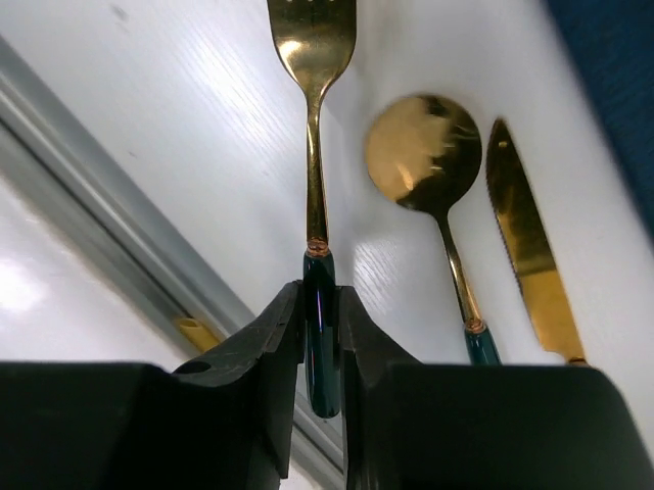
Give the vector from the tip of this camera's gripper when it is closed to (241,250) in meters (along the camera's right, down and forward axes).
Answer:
(-0.036, -0.015, 0.029)

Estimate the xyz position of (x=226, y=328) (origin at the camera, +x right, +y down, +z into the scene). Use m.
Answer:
(-0.056, 0.044, 0.204)

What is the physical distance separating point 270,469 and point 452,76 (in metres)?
0.126

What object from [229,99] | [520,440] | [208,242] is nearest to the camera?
[520,440]

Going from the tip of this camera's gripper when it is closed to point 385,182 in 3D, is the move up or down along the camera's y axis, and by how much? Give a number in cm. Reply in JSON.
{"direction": "up", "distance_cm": 4.1}

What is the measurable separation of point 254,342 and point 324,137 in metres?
0.087

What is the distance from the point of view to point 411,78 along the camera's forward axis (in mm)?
136

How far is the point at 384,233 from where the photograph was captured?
16.4 centimetres

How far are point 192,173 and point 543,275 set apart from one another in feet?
0.487

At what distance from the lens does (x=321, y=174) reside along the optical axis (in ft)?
0.415

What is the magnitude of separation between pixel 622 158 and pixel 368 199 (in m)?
0.089

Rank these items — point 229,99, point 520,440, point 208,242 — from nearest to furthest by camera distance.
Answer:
point 520,440 → point 229,99 → point 208,242

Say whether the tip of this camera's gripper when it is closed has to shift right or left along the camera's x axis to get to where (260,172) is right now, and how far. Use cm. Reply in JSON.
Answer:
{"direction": "left", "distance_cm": 2.5}

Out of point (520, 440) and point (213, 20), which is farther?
point (213, 20)

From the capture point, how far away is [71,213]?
0.183 meters

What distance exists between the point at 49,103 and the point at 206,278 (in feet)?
0.316

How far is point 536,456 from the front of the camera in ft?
0.096

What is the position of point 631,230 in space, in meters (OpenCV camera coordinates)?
(0.110, -0.004, 0.148)

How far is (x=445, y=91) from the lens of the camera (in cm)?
13.6

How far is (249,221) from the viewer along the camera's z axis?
0.561ft

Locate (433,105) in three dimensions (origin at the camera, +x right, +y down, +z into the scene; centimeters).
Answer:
(3.4, -4.7, 13.7)

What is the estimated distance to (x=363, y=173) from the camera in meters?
0.154

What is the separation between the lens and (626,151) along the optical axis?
5.25 inches

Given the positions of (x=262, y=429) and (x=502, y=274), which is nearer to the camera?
(x=262, y=429)

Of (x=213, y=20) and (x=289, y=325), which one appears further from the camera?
(x=213, y=20)

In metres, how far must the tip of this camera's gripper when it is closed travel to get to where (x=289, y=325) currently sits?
0.046

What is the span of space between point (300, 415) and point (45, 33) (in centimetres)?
21.4
